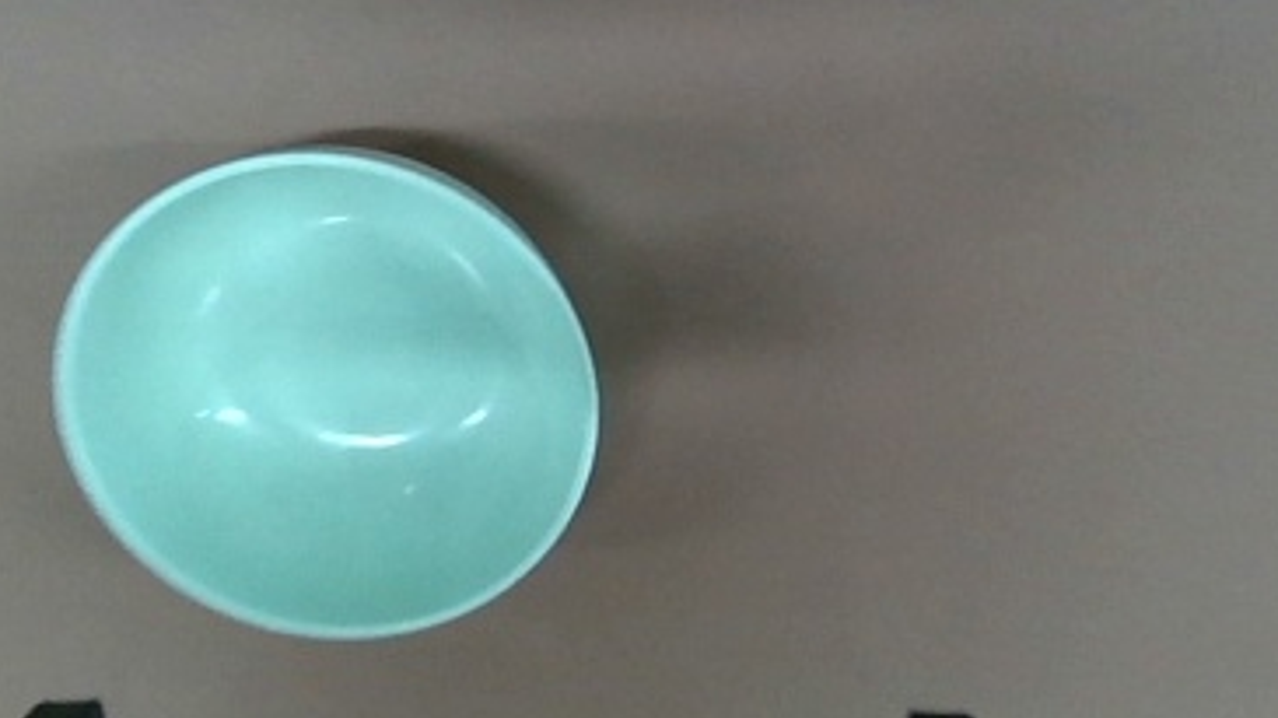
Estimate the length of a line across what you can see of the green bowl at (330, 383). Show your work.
Actual size ≈ 13.7 cm
Edge pixels: (54, 392), (596, 392)
Size in the image = 596 - 54 = 542 px
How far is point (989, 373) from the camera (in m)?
0.391
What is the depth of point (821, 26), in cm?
35.6
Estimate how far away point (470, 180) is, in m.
0.374
